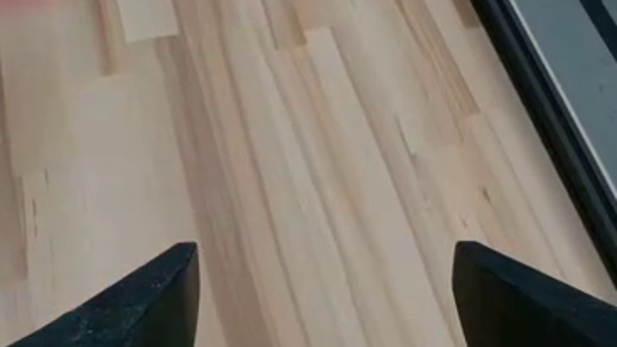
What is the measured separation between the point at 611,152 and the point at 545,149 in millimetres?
1198

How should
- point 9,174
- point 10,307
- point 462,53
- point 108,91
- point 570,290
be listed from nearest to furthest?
point 570,290
point 10,307
point 9,174
point 108,91
point 462,53

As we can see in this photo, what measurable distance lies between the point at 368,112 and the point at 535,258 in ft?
0.526

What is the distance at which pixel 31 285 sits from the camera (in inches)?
13.18

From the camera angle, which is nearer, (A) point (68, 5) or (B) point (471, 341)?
(B) point (471, 341)

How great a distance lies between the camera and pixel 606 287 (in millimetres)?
398

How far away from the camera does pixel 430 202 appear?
0.402 m

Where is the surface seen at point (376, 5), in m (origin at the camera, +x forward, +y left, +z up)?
(0.464, -0.057, 0.142)

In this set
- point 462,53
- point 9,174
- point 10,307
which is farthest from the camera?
point 462,53

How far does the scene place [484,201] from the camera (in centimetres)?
41.0

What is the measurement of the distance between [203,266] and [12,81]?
0.197m

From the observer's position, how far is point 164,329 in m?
0.080

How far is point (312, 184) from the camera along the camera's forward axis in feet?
1.285

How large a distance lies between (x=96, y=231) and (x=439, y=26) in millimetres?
319

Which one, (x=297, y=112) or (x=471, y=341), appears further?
(x=297, y=112)

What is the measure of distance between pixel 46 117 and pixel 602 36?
5.418 feet

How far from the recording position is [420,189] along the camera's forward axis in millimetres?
405

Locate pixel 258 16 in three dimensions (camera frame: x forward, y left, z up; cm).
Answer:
(44.1, 4.1, 12.8)

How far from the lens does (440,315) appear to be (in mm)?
371

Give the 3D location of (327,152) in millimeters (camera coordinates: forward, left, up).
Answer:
(404, -14, 16)

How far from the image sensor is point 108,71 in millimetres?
401

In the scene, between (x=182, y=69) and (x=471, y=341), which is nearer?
(x=471, y=341)

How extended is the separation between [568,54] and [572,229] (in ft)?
4.368
